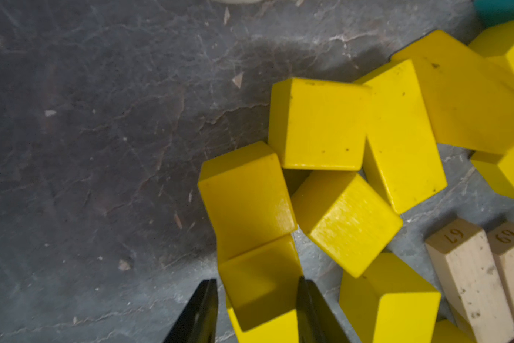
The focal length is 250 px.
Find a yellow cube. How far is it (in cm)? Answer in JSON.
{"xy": [390, 302], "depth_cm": 10.5}
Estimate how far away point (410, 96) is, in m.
0.11
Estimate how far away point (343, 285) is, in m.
0.13
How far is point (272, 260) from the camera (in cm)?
9.1
